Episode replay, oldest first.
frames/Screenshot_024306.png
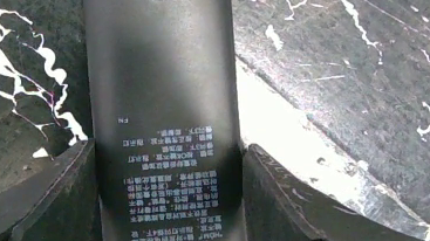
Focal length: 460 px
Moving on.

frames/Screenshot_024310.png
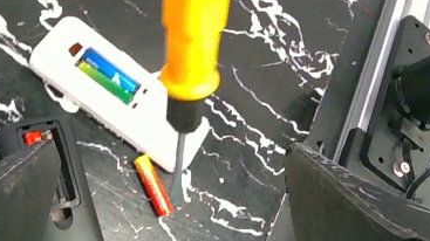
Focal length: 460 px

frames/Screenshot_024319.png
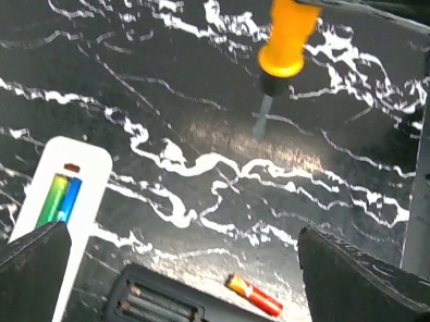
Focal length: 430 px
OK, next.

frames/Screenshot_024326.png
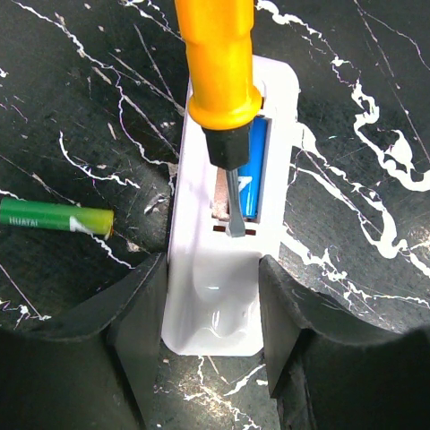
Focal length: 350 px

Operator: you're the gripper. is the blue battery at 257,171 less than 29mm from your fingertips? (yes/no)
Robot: No
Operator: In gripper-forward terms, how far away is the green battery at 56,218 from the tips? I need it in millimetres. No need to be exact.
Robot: About 10mm
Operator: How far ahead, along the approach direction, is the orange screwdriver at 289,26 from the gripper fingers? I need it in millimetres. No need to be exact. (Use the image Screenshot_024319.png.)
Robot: About 68mm
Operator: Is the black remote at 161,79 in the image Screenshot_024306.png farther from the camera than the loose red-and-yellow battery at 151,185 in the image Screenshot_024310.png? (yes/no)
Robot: No
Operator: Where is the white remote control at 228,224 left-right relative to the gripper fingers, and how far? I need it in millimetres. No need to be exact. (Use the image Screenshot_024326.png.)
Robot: Right: 7mm
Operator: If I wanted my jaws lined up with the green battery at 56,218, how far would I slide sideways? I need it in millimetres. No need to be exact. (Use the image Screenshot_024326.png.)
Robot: Left: 63mm
